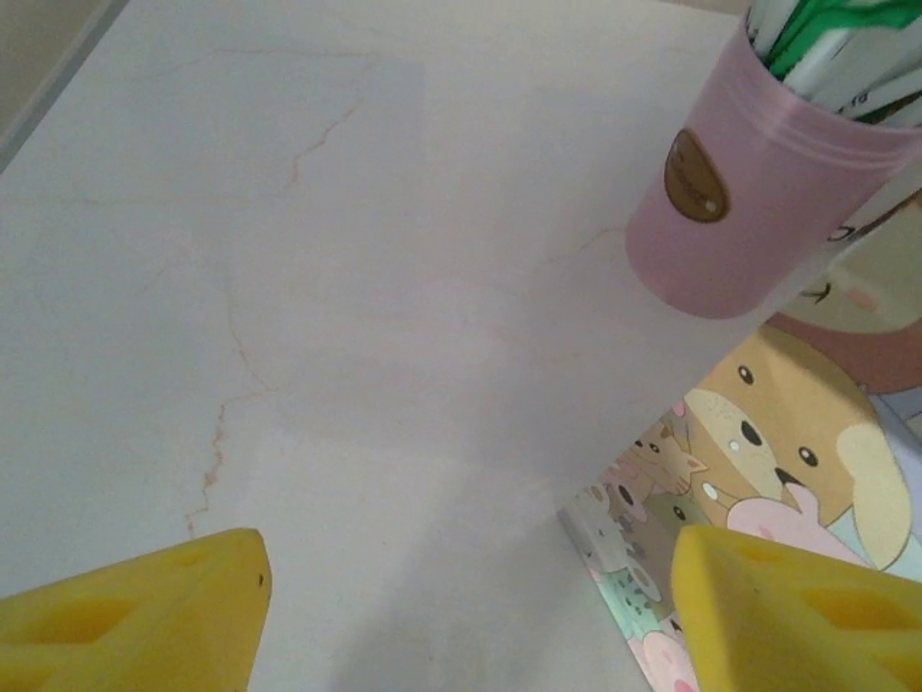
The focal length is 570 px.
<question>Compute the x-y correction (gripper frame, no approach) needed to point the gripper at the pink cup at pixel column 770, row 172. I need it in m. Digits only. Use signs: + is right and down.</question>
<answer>[0.143, -0.030]</answer>
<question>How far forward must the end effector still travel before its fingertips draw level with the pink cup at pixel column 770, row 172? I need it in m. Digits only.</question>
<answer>0.208</answer>
